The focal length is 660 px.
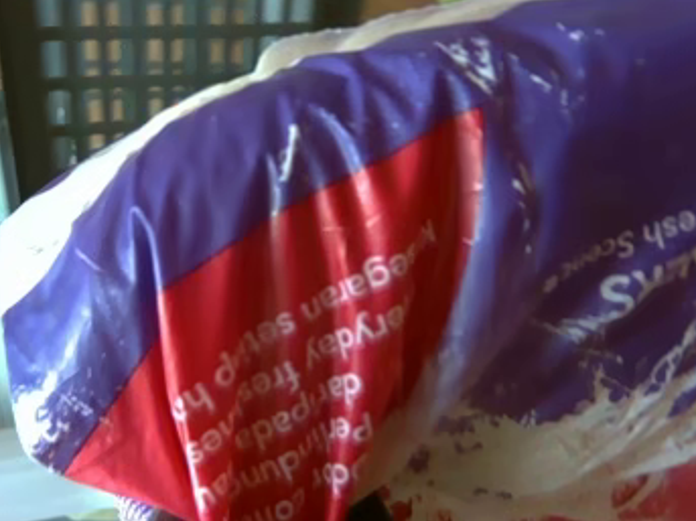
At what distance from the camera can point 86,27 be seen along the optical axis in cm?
43.3

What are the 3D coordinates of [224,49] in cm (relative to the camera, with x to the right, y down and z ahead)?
(-9.4, -16.0, 48.6)

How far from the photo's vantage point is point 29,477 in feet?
1.271

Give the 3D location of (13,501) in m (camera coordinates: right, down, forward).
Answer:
(-0.205, 0.148, 0.384)

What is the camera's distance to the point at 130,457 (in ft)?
0.243

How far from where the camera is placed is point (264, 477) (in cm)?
7.4

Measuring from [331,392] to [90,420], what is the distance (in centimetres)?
2.8

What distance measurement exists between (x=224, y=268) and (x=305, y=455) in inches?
0.91

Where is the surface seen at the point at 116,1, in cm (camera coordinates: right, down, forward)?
(-15.9, -17.9, 43.2)

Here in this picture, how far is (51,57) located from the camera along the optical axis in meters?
0.435

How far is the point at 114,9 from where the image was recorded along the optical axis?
0.434m

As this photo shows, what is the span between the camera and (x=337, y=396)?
0.252 feet

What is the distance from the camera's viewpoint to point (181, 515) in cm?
7.1

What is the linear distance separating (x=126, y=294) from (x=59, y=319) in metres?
0.010

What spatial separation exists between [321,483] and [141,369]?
2.4 centimetres

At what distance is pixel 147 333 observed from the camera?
0.074 metres
